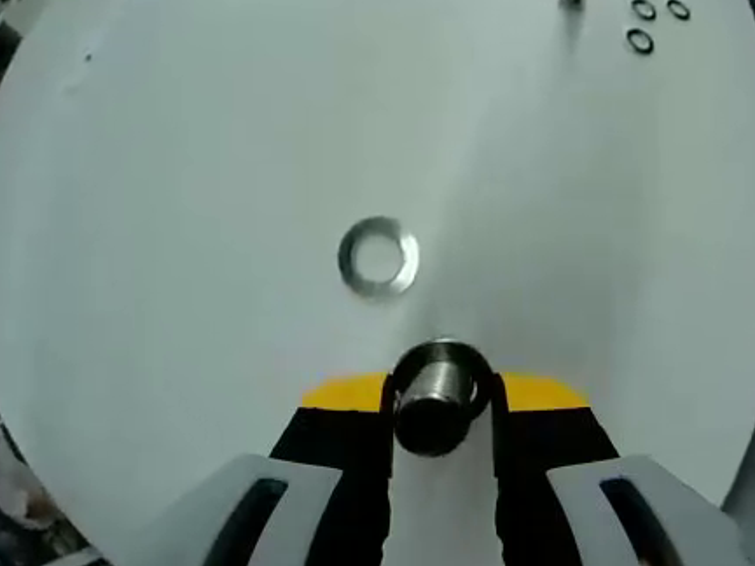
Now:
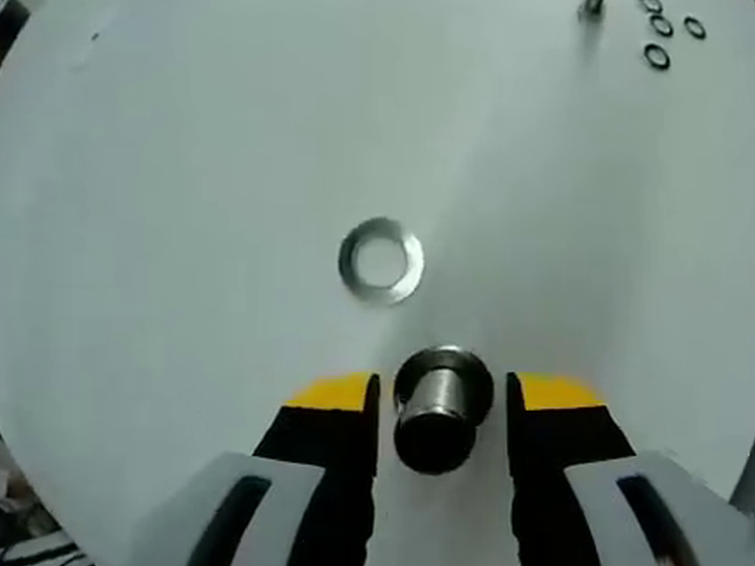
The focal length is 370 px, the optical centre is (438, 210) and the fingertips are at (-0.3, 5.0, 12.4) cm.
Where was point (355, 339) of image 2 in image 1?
[362, 338]
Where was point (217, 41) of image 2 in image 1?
[210, 54]
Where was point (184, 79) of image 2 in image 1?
[181, 95]
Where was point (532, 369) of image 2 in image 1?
[525, 366]
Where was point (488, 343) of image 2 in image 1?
[487, 335]
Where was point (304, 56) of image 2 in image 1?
[295, 65]
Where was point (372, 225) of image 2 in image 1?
[369, 224]
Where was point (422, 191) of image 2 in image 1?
[417, 191]
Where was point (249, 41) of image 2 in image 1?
[241, 53]
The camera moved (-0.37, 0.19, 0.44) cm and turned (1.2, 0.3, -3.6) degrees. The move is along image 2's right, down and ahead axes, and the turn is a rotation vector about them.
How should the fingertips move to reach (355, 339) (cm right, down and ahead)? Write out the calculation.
In image 1: (362, 338)
Lens distortion: small
Corrected for the turn = (362, 338) rotated by (-1.2, -0.3, 3.6) degrees = (351, 342)
Shift in x = 351 - 355 = -4 px, too small to triangulate
Estimated depth ≈ 14.7 cm
Right of the camera ≈ -3.5 cm
Down from the camera ≈ 5.5 cm
Offset = (right, down, depth) - fingertips = (-3.5, 5.5, 14.7) - (-0.3, 5.0, 12.4) = (-3.2, 0.5, 2.3) cm
Would closing now pinch that exact spot? no
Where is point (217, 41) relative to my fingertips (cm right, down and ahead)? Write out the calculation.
In image 1: (210, 54)
Lens distortion: too large to triangulate
Estimated depth ≈ 19.7 cm
Right of the camera ≈ -14.8 cm
Down from the camera ≈ -11.4 cm
Offset = (right, down, depth) - fingertips = (-14.8, -11.4, 19.7) - (-0.3, 5.0, 12.4) = (-14.5, -16.4, 7.3) cm
Would closing now pinch that exact spot? no
